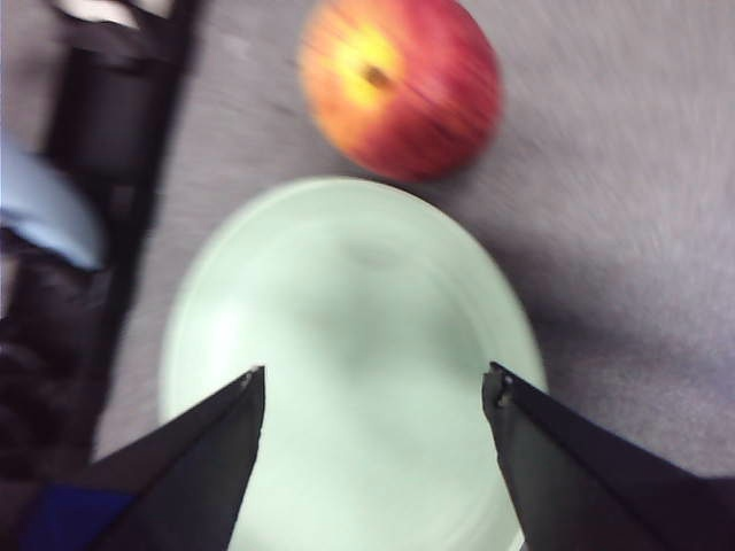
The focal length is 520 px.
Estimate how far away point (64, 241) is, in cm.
28.6
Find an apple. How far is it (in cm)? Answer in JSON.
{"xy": [402, 74], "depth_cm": 17.8}
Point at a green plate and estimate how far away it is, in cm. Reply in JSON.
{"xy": [373, 310], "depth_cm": 25.0}
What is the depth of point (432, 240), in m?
0.223
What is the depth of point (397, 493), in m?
0.234
